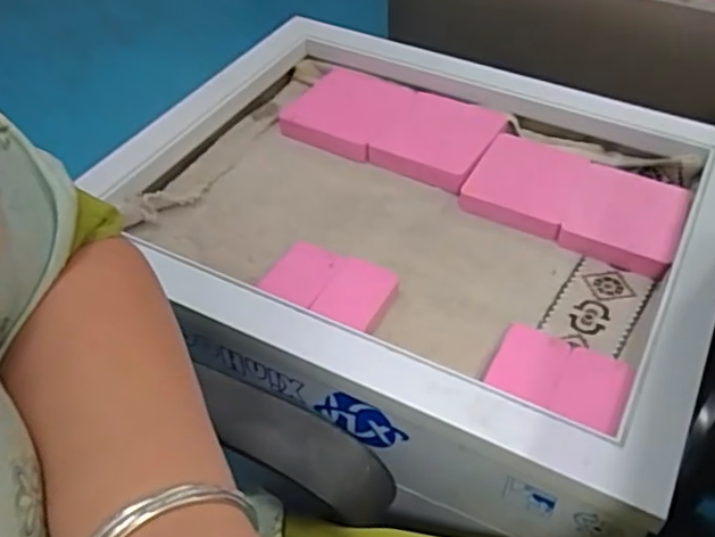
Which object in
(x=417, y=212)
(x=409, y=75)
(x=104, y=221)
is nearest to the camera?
(x=104, y=221)

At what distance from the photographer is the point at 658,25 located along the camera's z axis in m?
0.729

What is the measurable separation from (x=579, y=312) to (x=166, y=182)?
1.238ft

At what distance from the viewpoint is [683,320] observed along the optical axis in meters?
0.478

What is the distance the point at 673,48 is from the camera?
2.502 ft

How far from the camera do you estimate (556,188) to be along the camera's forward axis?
607 millimetres

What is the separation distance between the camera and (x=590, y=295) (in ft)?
1.786

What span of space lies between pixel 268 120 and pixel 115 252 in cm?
41.6

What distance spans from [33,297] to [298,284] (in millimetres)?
279

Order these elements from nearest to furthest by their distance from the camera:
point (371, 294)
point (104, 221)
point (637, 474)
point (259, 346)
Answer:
point (104, 221) → point (637, 474) → point (259, 346) → point (371, 294)

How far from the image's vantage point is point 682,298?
493 millimetres

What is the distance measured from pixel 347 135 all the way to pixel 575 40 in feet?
1.189

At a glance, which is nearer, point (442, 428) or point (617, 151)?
point (442, 428)

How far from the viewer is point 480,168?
2.042ft

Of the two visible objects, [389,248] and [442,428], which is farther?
[389,248]

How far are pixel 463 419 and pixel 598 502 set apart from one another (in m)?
0.091

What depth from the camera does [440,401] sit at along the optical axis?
0.430m

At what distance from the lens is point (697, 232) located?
1.745 feet

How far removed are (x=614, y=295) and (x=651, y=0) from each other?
0.344 metres

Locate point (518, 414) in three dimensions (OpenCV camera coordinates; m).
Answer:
(0.101, 0.091, 0.425)

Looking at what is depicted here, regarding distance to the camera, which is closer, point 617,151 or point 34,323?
point 34,323

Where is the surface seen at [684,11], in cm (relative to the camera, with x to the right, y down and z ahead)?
(33.5, -26.2, 68.6)

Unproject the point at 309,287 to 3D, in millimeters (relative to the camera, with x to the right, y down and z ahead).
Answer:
(-38, 15, 549)
